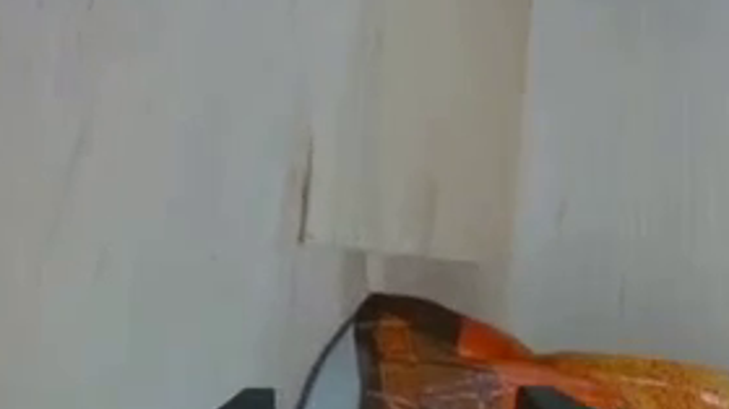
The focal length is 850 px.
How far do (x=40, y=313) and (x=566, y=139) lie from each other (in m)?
0.105

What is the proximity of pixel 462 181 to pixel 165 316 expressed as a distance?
61 millimetres

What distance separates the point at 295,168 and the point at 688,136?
0.075 m

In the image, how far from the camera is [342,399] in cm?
12.1

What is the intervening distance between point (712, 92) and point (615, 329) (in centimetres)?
5.1

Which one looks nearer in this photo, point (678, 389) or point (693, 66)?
point (678, 389)

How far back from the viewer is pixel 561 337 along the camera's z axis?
15.4 cm

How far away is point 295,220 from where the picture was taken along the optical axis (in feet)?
0.523

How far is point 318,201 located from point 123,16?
0.055 m

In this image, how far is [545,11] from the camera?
0.172 meters

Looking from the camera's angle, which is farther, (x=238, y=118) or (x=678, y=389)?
(x=238, y=118)

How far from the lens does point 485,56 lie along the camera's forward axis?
0.554 ft

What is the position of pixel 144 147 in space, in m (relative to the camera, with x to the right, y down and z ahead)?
(-0.043, -0.011, 0.163)

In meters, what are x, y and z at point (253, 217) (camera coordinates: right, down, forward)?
(-0.021, 0.003, 0.159)

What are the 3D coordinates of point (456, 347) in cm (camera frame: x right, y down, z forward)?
(1.4, 2.2, 12.7)

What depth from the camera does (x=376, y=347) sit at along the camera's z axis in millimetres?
124

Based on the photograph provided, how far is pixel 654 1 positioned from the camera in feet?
0.566

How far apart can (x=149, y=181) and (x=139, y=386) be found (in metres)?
0.039

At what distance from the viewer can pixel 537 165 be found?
163 mm

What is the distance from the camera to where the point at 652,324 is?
155 mm
